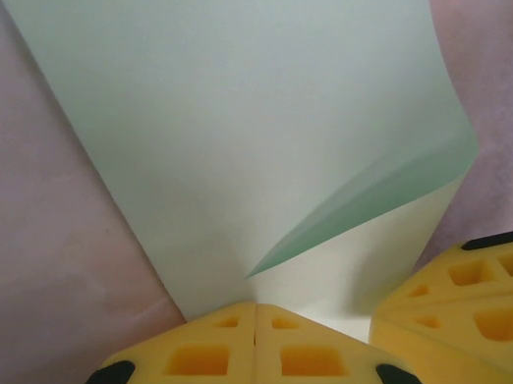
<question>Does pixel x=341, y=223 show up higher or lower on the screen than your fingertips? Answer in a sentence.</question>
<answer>Pixel x=341, y=223 is higher in the camera image.</answer>
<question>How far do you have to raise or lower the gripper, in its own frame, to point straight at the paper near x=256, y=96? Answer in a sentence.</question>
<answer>You'd move 5.2 cm up.</answer>
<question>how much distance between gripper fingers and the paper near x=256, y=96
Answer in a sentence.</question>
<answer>It's 5.3 cm.</answer>
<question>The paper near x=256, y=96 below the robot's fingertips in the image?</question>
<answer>No.</answer>
